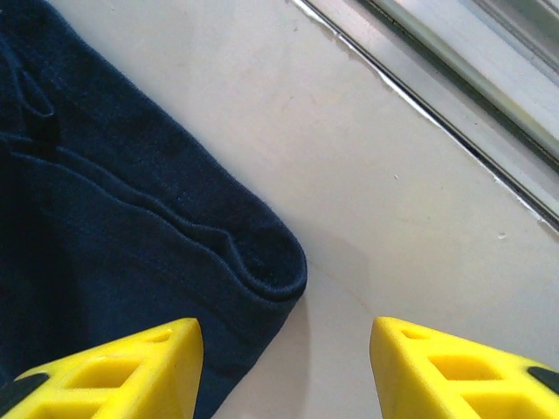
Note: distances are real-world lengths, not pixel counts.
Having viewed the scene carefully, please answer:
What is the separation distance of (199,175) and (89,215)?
4.9 cm

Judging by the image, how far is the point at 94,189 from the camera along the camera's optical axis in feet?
0.401

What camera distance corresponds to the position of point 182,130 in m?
0.107

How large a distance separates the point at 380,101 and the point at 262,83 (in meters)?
0.033

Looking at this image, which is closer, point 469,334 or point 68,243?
point 469,334

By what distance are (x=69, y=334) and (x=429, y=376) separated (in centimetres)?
14.0

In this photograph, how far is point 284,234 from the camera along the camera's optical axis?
0.108m

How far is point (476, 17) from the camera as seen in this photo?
79 millimetres

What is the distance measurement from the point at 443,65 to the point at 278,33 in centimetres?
4.3

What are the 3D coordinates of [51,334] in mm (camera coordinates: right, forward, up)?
(-91, 136, -50)

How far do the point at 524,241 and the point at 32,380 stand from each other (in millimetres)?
117

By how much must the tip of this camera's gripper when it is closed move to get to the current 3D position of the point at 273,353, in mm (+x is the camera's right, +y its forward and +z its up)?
(-4, 34, -19)

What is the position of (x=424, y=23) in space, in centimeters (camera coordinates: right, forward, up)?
(3.5, 8.2, 4.5)

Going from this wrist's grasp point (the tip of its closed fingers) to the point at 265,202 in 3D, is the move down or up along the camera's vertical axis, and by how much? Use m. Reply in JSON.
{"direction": "up", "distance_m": 0.037}

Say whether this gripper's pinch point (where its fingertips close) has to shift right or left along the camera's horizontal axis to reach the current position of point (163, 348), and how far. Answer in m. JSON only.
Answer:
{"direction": "left", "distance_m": 0.026}

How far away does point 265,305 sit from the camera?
0.372 feet

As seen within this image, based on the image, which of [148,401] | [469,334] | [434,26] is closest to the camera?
[148,401]

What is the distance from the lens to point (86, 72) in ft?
0.359

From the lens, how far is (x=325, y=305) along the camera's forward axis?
0.115 meters

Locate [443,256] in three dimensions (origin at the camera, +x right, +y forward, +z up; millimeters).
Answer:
(47, 99, -14)

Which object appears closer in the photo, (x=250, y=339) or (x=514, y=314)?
(x=514, y=314)

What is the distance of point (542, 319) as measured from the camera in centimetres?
9.7

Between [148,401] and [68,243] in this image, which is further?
[68,243]

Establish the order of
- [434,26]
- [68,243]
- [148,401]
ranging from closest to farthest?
[148,401] → [434,26] → [68,243]

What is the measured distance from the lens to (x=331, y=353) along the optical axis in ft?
0.394

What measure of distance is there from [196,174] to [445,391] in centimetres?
8.7

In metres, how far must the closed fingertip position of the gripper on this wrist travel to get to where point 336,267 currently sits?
0.028
